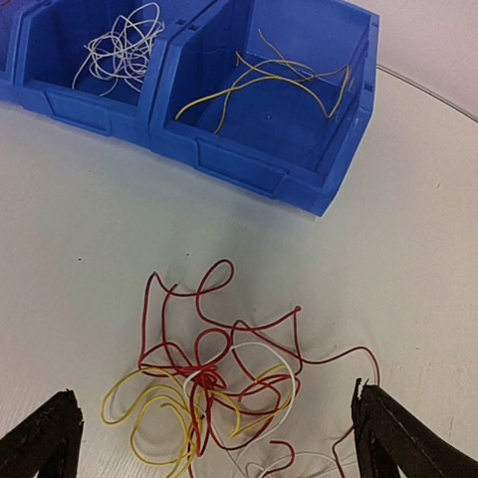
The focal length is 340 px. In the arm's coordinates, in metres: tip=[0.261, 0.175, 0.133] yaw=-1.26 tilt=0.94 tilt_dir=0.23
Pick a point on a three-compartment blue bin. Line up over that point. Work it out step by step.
Three-compartment blue bin: at (18, 52)
Spot straight below the gripper: (195, 407)
Error right in the image ≈ -0.174 m
Error up in the image ≈ 0.273 m
Image right, in the arm's axes = (cos(yaw), sin(yaw)) = (cos(-1.26), sin(-1.26)) = (0.306, -0.952)
Image up, in the arm's axes = (-sin(yaw), cos(yaw)) = (0.952, 0.306)
Move = error right × image right + error up × image up = -0.174 × (0.306, -0.952) + 0.273 × (0.952, 0.306) = (0.207, 0.249) m
Target = tip + move = (0.261, 0.175) + (0.207, 0.249) = (0.468, 0.424) m
Distance to move = √(0.207² + 0.249²) = 0.324 m
Lined up already (within 0.02 m)? 0.324 ≥ 0.02, so no
